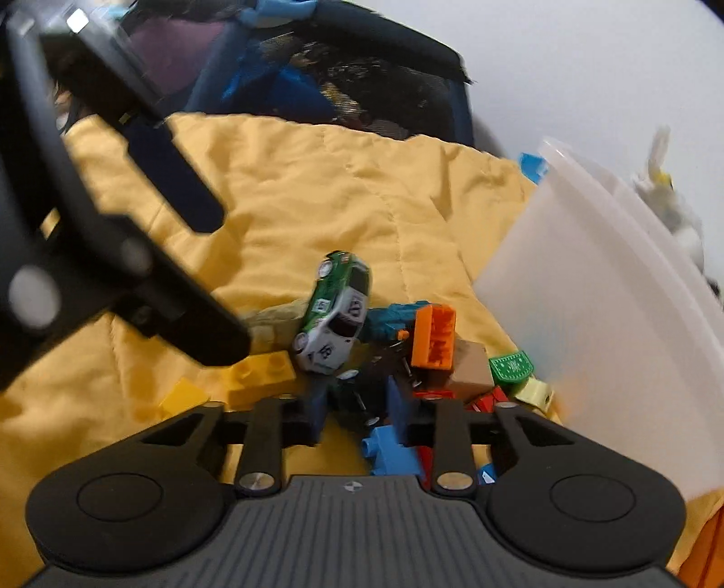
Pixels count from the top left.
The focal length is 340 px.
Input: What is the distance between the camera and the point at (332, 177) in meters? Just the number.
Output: 0.278
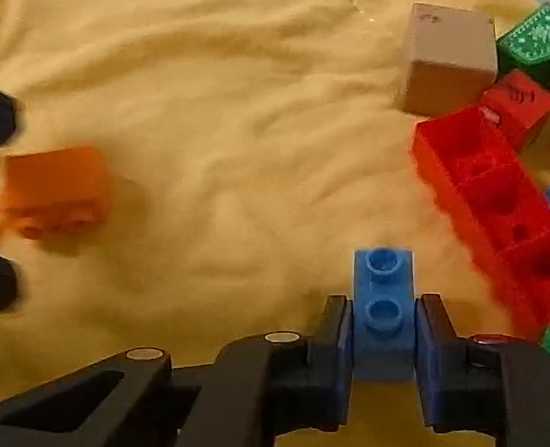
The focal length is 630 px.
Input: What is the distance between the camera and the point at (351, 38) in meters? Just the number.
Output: 0.224
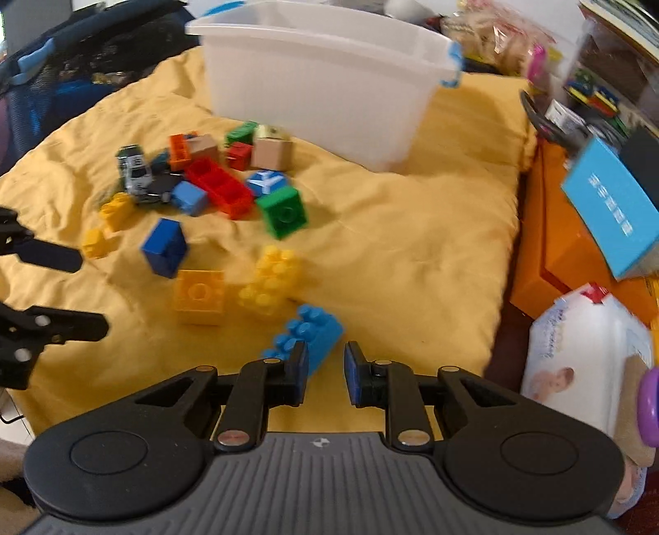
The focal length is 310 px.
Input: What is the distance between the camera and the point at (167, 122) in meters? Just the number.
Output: 0.303
